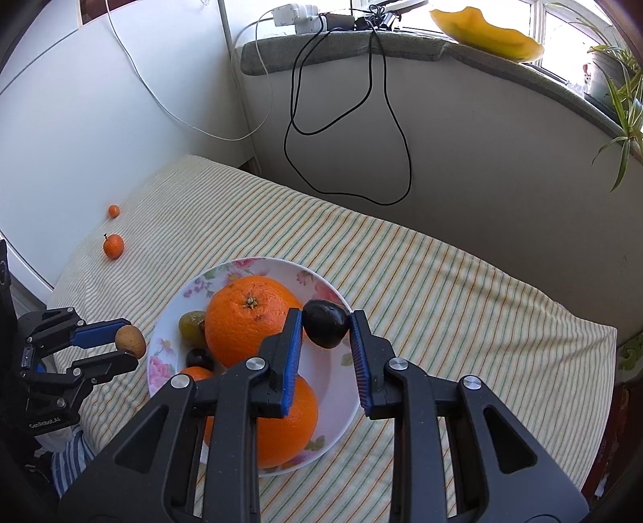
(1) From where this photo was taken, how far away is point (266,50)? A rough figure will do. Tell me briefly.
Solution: Depth: 36 cm.
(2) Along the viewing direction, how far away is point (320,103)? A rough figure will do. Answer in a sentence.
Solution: The camera is 39 cm from point (320,103).
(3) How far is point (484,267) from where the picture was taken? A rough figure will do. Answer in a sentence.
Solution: I'd estimate 22 cm.
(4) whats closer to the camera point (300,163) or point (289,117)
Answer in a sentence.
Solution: The nearer one is point (289,117).
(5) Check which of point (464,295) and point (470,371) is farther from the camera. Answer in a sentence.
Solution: That would be point (464,295).
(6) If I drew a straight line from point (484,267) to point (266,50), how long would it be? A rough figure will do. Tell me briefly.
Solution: Straight line: 53 cm.
